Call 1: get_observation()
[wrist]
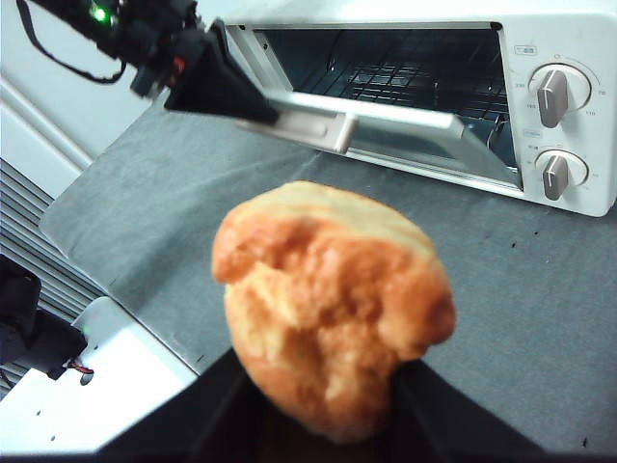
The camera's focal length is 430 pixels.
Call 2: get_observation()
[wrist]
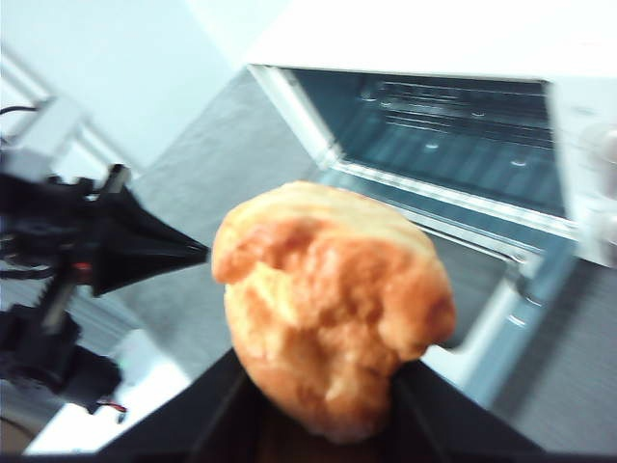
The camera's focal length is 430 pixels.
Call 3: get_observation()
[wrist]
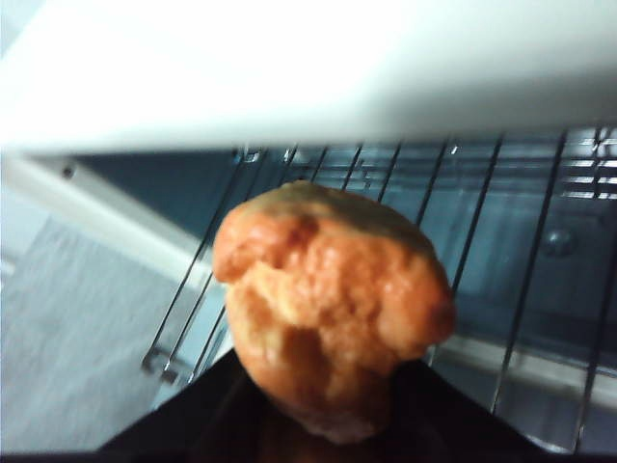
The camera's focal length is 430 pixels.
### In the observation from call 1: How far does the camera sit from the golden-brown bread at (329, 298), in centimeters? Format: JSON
{"estimate_cm": 7.9}

